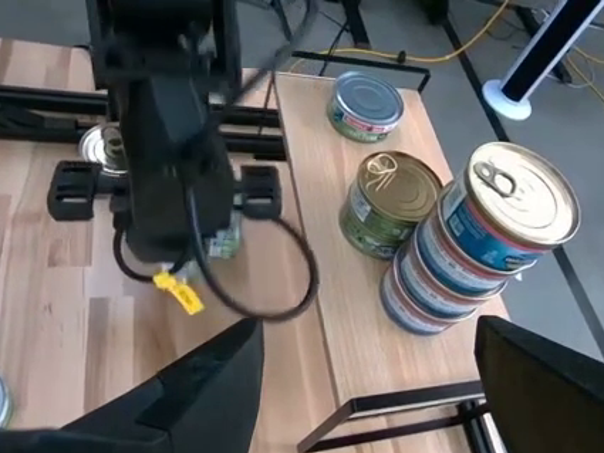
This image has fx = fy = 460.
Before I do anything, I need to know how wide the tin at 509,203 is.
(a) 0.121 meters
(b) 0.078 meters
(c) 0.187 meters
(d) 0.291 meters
b
